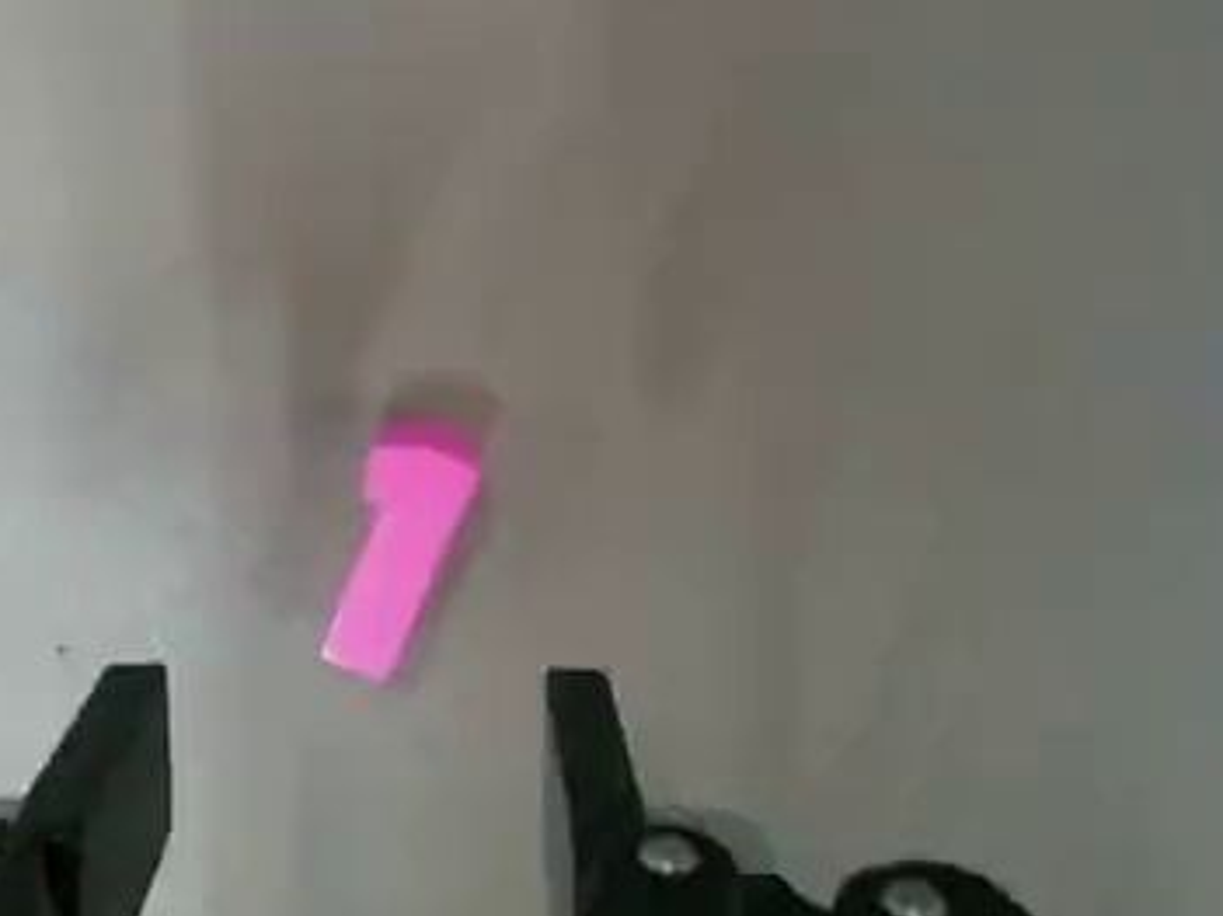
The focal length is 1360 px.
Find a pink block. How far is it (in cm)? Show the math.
Pixel: (419, 475)
Endpoints: (338, 666), (443, 427)
Size in the image = √((443 − 338)² + (666 − 427)²) = 261 px
Real size ≈ 3.9 cm
Depth = focal length × real size / size in the image = 1360 × 3.9 / 261 = 20.3 cm
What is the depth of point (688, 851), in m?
0.105
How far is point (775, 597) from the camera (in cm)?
20.6
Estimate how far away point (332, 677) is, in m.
0.212
